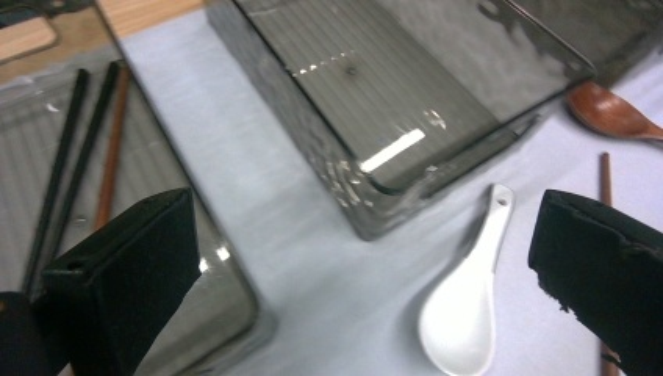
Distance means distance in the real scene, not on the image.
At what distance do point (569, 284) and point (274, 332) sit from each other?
0.521 feet

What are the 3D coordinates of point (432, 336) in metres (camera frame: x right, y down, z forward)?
(0.055, 0.081, 0.186)

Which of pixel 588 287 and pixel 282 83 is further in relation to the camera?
pixel 282 83

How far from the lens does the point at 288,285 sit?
20.7 centimetres

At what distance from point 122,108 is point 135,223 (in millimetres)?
232

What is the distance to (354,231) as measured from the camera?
0.224m

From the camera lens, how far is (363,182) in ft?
0.533

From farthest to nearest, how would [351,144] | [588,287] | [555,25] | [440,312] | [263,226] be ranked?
[555,25] → [351,144] → [263,226] → [440,312] → [588,287]

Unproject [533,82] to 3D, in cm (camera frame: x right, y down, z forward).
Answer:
(13.7, -7.2, 22.9)

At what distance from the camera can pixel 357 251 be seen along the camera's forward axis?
21.8 centimetres

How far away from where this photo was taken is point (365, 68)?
0.941ft

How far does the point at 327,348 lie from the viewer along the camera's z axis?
0.193 metres

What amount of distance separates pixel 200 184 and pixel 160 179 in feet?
0.091

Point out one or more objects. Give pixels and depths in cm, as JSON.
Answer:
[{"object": "white spoon", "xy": [466, 306], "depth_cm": 20.1}]

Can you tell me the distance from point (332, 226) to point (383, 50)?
0.168 meters

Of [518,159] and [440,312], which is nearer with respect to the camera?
[440,312]

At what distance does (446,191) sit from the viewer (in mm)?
223

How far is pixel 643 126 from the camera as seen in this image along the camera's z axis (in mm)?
257
